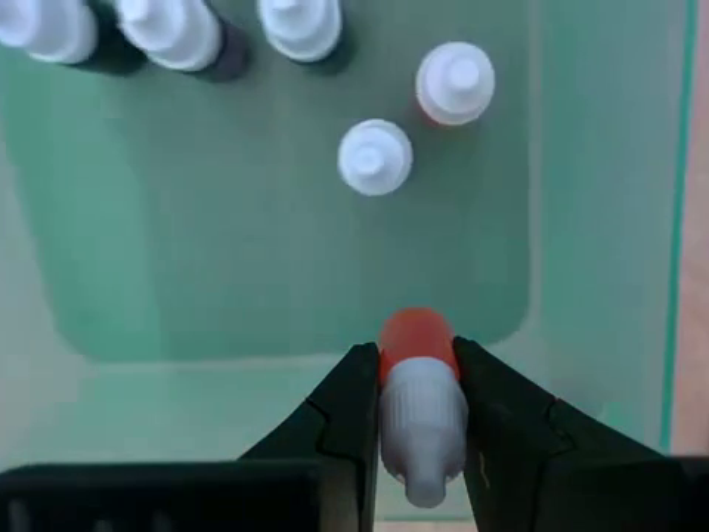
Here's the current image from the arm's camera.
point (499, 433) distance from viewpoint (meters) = 0.069
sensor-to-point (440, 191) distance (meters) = 0.148
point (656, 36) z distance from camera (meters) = 0.131
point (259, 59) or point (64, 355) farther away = point (64, 355)
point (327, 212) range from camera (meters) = 0.154
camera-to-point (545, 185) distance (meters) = 0.145
